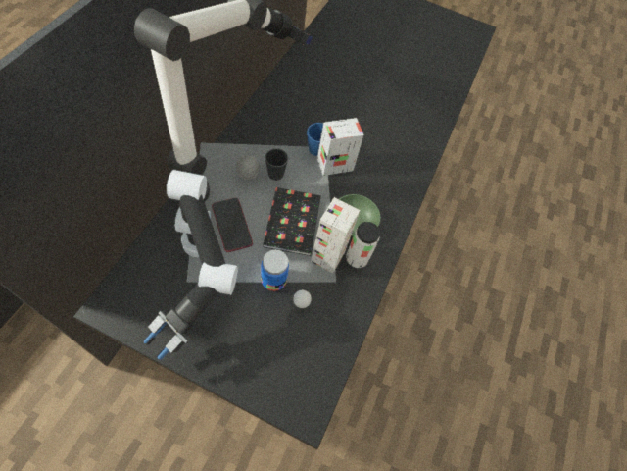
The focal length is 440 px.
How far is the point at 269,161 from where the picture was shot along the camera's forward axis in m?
1.297

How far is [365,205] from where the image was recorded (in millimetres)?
1276

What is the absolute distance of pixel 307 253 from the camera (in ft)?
3.926

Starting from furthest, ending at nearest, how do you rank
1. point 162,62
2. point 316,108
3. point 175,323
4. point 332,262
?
point 316,108, point 332,262, point 175,323, point 162,62

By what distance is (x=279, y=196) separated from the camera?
126.9 centimetres

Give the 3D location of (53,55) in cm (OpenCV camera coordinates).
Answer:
(-54.2, -37.5, 92.4)

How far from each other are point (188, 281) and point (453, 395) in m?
1.334

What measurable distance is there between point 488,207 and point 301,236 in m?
1.575

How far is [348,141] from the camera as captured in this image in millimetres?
1229

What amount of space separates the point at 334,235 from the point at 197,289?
0.329m

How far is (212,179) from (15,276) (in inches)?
21.74

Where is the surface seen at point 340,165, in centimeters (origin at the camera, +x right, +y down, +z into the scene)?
(8.0, -20.8, 131.7)

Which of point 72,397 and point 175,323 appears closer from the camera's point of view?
point 175,323

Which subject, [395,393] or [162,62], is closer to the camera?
[162,62]

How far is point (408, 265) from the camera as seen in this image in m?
2.196

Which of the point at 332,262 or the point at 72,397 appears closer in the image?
the point at 332,262

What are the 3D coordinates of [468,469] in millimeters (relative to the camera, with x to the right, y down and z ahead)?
(621, 934, 1771)

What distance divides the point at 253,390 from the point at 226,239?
1.295 feet

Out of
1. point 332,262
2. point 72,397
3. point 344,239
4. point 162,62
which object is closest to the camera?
point 162,62

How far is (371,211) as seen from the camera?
4.162 feet

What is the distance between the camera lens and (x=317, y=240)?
3.563ft

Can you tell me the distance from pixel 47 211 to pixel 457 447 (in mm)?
1705

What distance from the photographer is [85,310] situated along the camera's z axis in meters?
1.065
